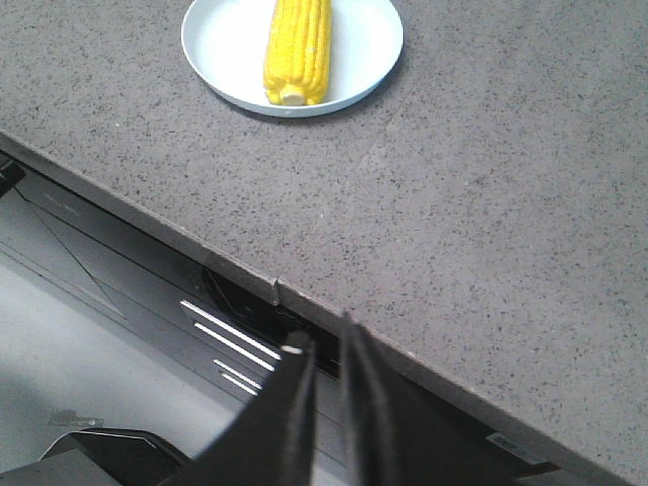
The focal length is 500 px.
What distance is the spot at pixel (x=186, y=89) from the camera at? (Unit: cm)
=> 40.6 cm.
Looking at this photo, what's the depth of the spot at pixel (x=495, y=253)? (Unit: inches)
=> 13.3 in.
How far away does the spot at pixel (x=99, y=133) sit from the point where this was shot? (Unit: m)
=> 0.380 m.
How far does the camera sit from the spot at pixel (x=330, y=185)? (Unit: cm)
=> 36.2 cm.
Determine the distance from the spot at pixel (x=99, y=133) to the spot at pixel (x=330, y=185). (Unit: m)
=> 0.180 m.
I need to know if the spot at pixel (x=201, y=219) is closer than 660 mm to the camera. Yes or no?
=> Yes.
